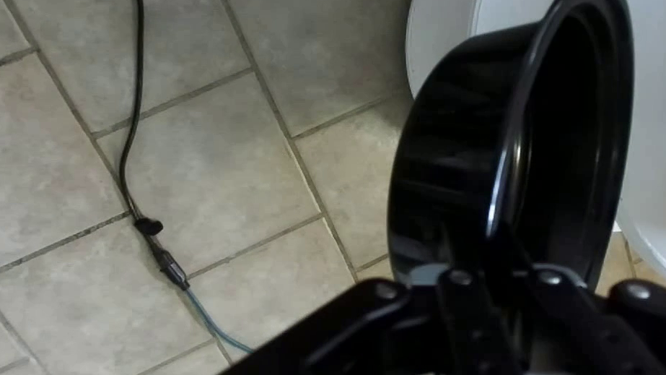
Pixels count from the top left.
Weighing the black bowl @ (x=501, y=132) against pixel (x=252, y=223) for camera distance, the nearer is the black bowl @ (x=501, y=132).
The estimated depth of pixel (x=321, y=293) from the camera is 108 centimetres.
The z-distance from the camera to pixel (x=86, y=50) is 91 centimetres.
Along the camera's viewing axis, pixel (x=372, y=317) is 11 centimetres out.
